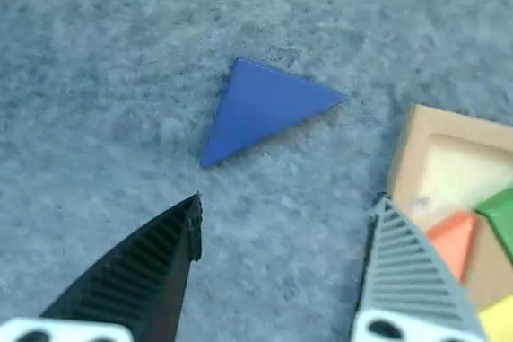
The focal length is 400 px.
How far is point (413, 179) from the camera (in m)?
0.164
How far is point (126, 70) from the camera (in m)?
0.167
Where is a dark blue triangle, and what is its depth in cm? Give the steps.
Pixel: (262, 108)
Edges: (237, 58), (274, 134)
Apparent span = sqrt((274 - 237)^2 + (134 - 58)^2) = 85 px
Actual span ≈ 3.3 cm
Distance from the camera = focal length * actual span / apparent span = 400 * 3.3 / 85 = 15.5 cm
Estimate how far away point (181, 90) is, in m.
0.168
